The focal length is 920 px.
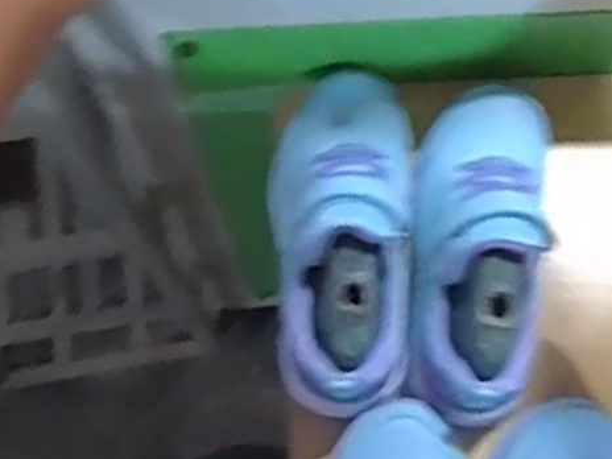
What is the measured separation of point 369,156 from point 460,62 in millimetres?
103

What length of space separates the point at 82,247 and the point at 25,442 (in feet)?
1.988

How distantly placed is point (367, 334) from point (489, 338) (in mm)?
61

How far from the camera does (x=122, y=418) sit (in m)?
1.256

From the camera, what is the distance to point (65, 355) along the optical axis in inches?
46.38

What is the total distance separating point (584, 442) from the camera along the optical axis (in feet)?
1.562

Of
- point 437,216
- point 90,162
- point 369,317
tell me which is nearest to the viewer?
point 369,317

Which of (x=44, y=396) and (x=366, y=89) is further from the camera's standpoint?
(x=44, y=396)

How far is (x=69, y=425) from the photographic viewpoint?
49.81 inches

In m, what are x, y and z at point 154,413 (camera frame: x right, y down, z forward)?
(-0.203, 0.248, 1.252)

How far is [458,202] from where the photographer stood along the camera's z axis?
49.9cm

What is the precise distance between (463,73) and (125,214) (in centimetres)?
31.2

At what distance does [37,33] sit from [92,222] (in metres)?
0.471

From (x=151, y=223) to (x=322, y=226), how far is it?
0.362 m

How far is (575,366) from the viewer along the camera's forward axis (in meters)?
0.537

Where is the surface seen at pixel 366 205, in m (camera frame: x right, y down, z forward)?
(0.030, -0.012, 0.463)

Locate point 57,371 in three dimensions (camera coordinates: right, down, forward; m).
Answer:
(-0.315, 0.180, 1.187)

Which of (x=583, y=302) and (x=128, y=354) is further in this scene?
(x=128, y=354)

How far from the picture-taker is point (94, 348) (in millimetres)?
1159

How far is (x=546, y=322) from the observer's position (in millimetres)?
539

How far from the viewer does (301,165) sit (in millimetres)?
518

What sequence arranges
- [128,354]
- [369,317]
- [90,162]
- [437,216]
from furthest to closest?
[128,354], [90,162], [437,216], [369,317]
